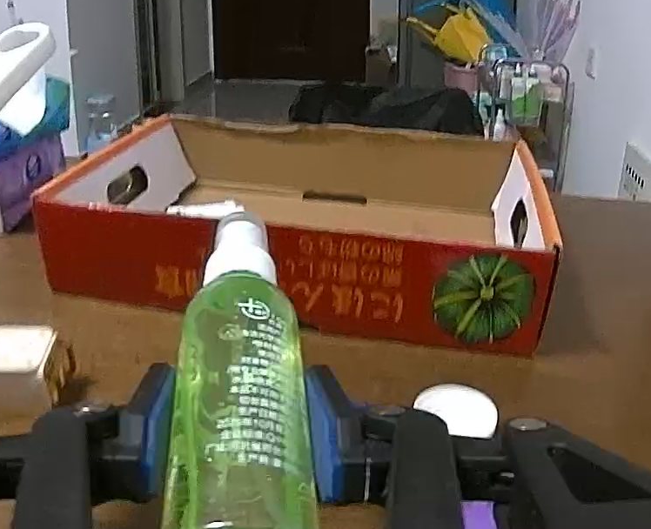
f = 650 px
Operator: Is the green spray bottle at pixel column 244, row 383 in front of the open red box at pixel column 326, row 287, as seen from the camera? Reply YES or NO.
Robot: YES
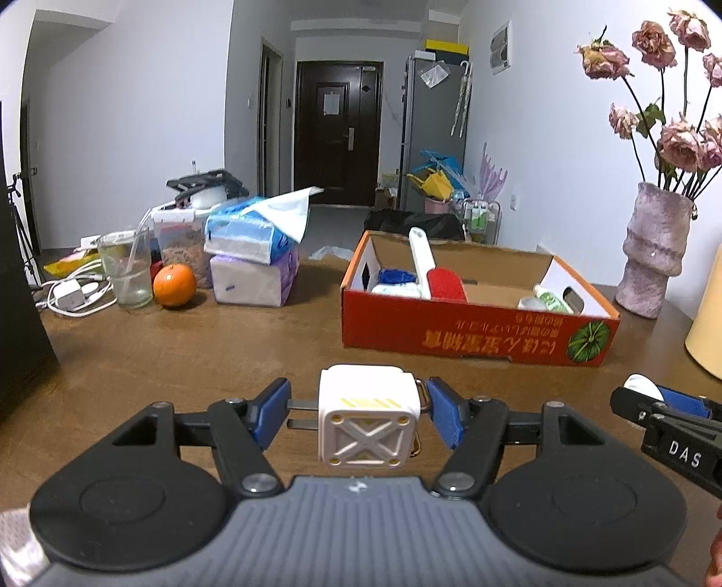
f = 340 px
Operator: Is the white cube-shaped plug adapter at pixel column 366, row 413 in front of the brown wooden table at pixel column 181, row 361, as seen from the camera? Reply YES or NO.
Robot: YES
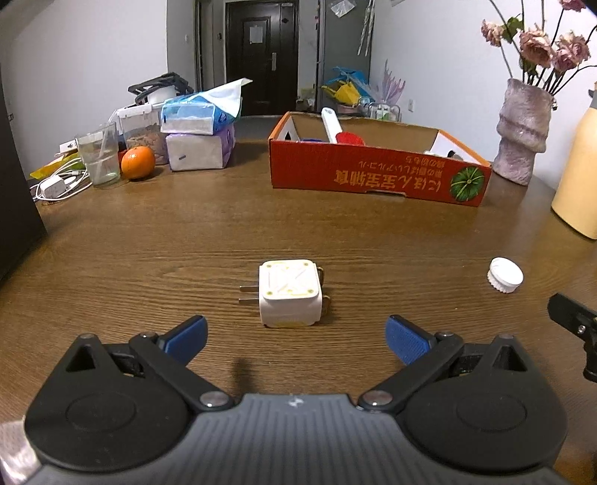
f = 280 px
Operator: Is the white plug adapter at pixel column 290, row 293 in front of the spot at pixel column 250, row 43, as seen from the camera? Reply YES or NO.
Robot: YES
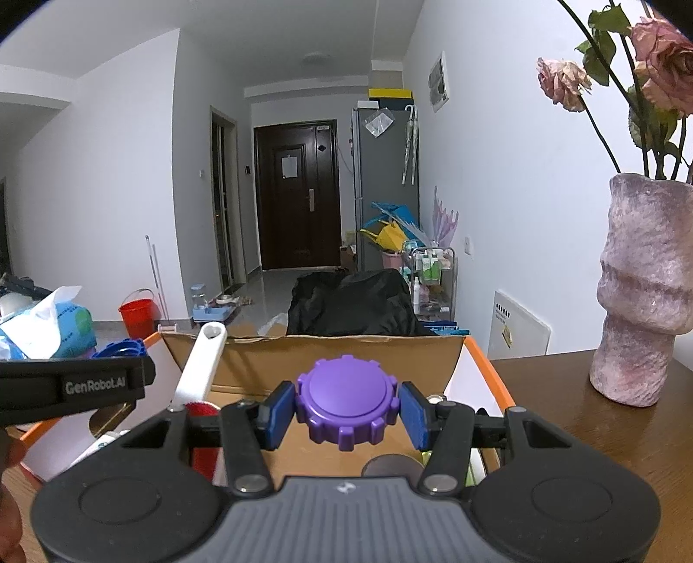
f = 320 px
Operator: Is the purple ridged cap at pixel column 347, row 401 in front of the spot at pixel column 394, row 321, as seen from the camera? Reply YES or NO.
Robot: YES
